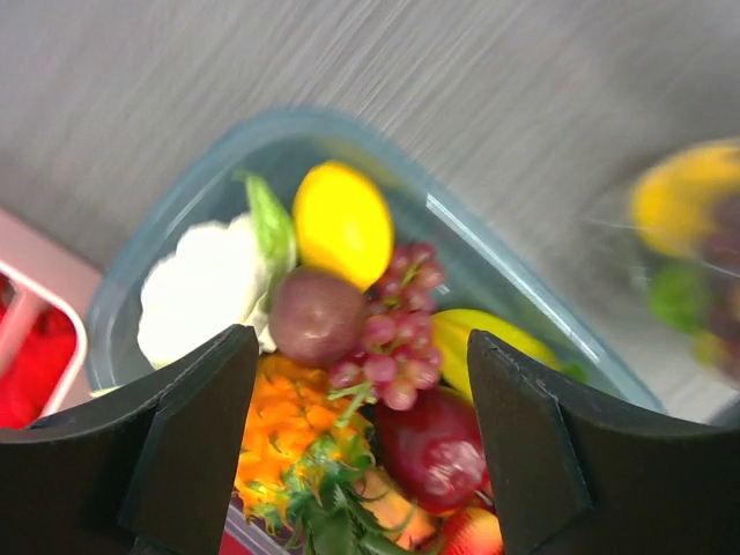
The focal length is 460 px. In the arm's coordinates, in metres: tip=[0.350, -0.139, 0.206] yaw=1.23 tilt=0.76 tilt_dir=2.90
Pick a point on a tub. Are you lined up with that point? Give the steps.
Tub: pixel (486, 260)
Where the gripper would land, going straight down: (386, 278)
Error right in the image ≈ 0.061 m
Error up in the image ≈ 0.016 m
Image right, in the arm's axes = (cos(yaw), sin(yaw)) = (cos(1.23), sin(1.23)) = (0.334, 0.942)
Image up, in the arm's axes = (-sin(yaw), cos(yaw)) = (-0.942, 0.334)
Move = error right × image right + error up × image up = 0.061 × (0.334, 0.942) + 0.016 × (-0.942, 0.334) = (0.005, 0.063) m
Goal = tip + move = (0.350, -0.139) + (0.005, 0.063) = (0.355, -0.076) m
Length of the move = √(0.005² + 0.063²) = 0.063 m
Lined up (within 0.02 m)? 0.063 ≥ 0.02, so no
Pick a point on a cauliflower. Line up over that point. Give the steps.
Cauliflower: pixel (198, 290)
Where the gripper would land, going straight down: (386, 278)
Error right in the image ≈ -0.098 m
Error up in the image ≈ 0.001 m
Image right, in the arm's axes = (cos(yaw), sin(yaw)) = (cos(1.23), sin(1.23)) = (0.334, 0.942)
Image up, in the arm's axes = (-sin(yaw), cos(yaw)) = (-0.942, 0.334)
Move = error right × image right + error up × image up = -0.098 × (0.334, 0.942) + 0.001 × (-0.942, 0.334) = (-0.034, -0.092) m
Goal = tip + move = (0.350, -0.139) + (-0.034, -0.092) = (0.316, -0.231) m
Length of the move = √((-0.034)² + (-0.092)²) = 0.098 m
Lined up before the move (within 0.02 m)? 0.098 ≥ 0.02, so no
